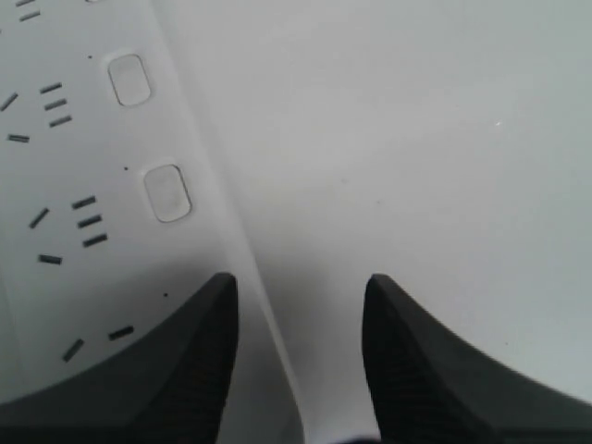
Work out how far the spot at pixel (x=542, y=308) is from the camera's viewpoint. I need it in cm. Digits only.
15.0
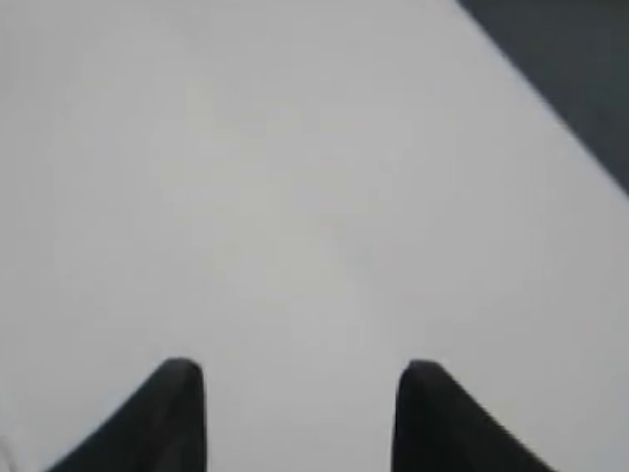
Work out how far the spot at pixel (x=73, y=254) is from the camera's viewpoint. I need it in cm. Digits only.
37.6
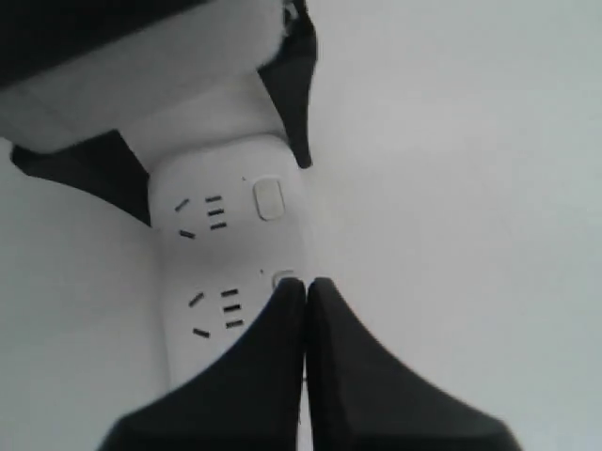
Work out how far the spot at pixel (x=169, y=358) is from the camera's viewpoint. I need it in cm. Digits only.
19.2
